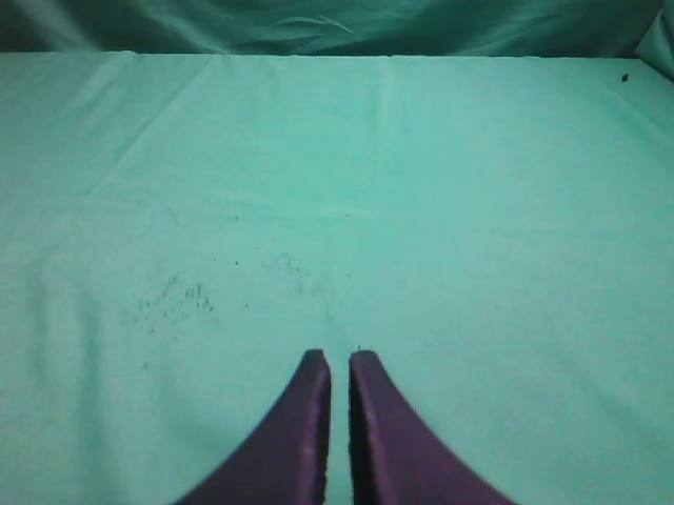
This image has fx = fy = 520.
> the spot at pixel (578,161) further than 20 centimetres from cam
yes
> Compute the depth of the spot at pixel (628,460) in camera coordinates. A rough figure will do. Spell it out.
twenty-four centimetres
> The spot at pixel (268,125) vs the spot at pixel (97,479): is the first one nearer the camera?
no
